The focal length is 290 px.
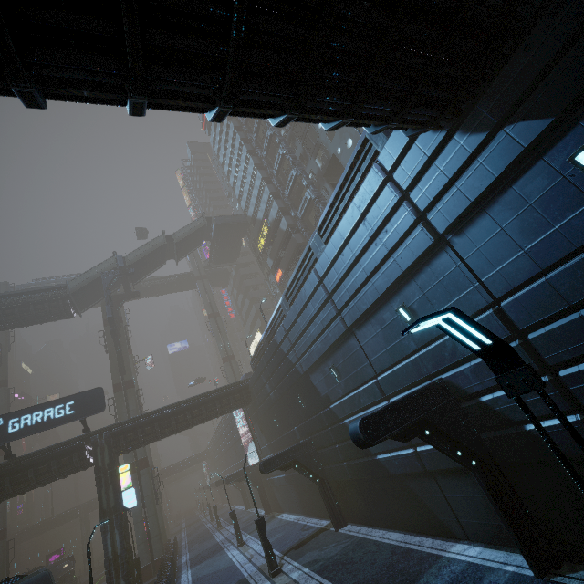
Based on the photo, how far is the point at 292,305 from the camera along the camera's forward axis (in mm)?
17750

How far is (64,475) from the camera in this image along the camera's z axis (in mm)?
22938

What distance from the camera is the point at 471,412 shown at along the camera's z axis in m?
8.68

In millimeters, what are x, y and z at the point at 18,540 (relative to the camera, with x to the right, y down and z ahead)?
(-52091, 47395, 55656)

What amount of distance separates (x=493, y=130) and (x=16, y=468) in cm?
3289

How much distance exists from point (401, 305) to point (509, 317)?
3429 millimetres

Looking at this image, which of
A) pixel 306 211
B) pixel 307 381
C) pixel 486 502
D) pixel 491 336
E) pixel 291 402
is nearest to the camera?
pixel 491 336

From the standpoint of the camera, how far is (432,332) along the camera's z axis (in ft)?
31.4

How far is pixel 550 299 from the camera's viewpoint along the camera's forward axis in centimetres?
648

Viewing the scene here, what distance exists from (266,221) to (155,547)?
124 feet

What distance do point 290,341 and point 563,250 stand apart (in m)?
14.6

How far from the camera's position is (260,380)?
84.7ft

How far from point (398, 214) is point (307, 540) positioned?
1918cm

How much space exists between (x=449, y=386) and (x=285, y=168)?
121 ft

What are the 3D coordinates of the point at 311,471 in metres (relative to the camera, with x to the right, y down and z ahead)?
(1.19, 10.91, 17.77)

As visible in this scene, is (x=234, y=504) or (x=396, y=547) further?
(x=234, y=504)

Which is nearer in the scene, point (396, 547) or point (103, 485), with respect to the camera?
point (396, 547)

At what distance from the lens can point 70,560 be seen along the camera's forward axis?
1469 inches

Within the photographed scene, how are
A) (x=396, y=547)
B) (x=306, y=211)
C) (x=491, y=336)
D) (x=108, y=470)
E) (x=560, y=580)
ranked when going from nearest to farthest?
(x=491, y=336)
(x=560, y=580)
(x=396, y=547)
(x=108, y=470)
(x=306, y=211)

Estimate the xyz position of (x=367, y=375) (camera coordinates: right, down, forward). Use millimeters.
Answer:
(3341, 3706, 12961)

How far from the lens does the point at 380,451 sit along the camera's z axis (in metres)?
12.8

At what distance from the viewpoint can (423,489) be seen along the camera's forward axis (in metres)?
11.3

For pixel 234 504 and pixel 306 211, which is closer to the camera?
pixel 306 211
